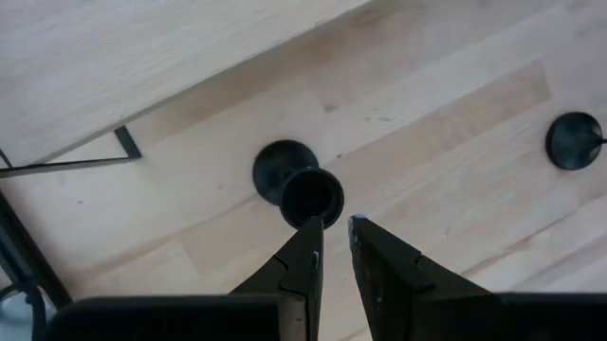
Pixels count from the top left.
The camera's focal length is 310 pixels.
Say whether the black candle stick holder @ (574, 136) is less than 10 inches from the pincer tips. Nope.
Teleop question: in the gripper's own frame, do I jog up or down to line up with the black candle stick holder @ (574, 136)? Down.
